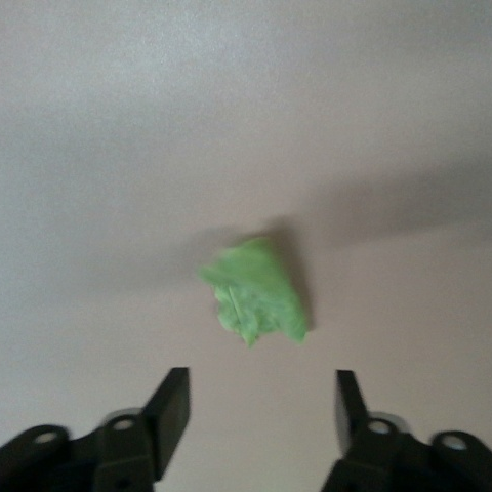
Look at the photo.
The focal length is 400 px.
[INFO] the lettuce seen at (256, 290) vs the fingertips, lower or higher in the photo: Higher
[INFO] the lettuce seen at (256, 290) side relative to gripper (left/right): Left
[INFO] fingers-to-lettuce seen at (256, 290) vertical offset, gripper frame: Up: 19 millimetres
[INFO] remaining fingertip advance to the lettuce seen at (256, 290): 143 millimetres
